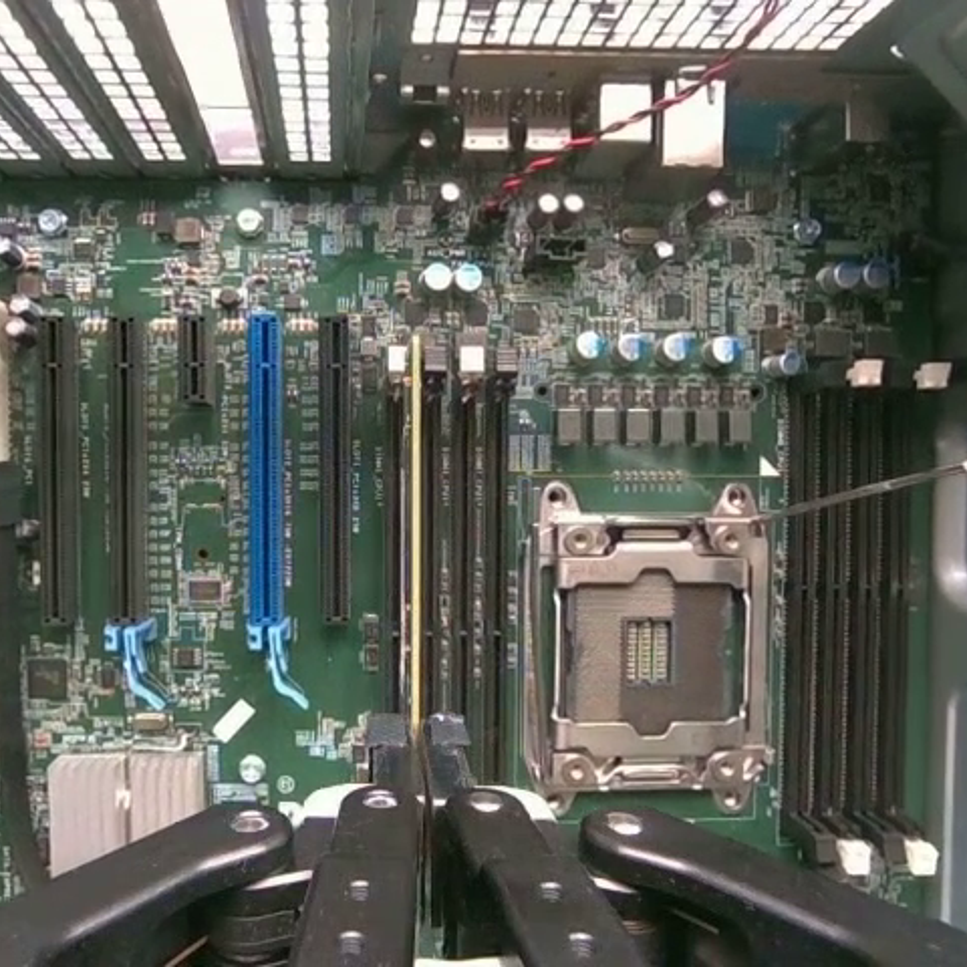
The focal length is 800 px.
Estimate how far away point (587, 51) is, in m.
0.20
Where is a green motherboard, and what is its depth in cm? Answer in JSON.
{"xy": [208, 546], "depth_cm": 24.0}
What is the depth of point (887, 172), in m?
0.24
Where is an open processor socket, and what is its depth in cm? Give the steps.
Pixel: (651, 645)
Edge pixels: (647, 516), (647, 788)
Span in pixels = 788 − 516 = 272 px
Real span ≈ 8.3 cm
Distance = focal length × real span ÷ span in pixels = 800 × 8.3 ÷ 272 = 24.4 cm
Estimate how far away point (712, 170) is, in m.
0.22
